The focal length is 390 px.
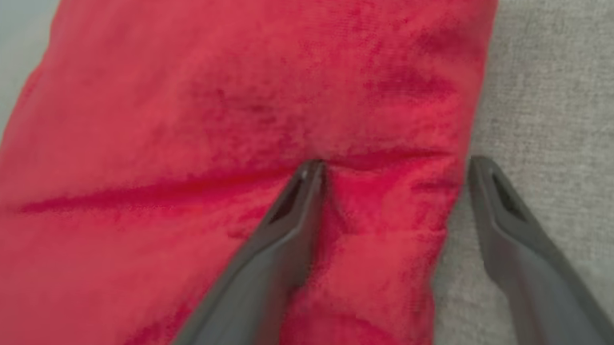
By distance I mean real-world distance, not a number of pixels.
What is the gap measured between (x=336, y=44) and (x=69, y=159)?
8.2 centimetres

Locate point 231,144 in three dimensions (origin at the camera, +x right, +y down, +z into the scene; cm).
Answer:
(-1.9, -0.7, 10.5)

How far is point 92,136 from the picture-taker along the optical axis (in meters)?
0.12

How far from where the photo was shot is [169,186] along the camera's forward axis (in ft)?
0.36

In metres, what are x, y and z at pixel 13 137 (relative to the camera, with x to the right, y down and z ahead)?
(-0.092, -0.011, 0.139)

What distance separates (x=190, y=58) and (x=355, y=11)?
4.3cm

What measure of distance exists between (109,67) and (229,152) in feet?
0.14

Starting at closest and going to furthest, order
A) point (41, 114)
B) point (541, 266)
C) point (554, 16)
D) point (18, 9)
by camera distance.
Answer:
point (541, 266) < point (554, 16) < point (41, 114) < point (18, 9)

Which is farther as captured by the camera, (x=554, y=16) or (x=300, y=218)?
(x=554, y=16)

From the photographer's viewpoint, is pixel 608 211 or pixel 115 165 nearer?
pixel 608 211

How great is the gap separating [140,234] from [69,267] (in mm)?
20

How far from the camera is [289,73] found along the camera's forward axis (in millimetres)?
96

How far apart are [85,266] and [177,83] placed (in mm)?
52

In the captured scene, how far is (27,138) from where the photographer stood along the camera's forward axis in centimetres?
13.2

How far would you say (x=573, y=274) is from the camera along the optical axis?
0.216 ft

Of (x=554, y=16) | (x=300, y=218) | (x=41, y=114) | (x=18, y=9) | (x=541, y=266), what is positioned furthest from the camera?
(x=18, y=9)

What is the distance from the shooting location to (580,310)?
0.06m

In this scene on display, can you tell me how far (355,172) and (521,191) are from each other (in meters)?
0.04

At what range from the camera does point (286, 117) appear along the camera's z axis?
0.327 ft

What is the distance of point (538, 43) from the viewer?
0.11 metres

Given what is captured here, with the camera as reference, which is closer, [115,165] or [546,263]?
[546,263]

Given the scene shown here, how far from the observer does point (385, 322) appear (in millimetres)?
83

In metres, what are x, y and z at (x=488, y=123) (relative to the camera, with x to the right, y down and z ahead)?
(0.051, -0.014, 0.103)
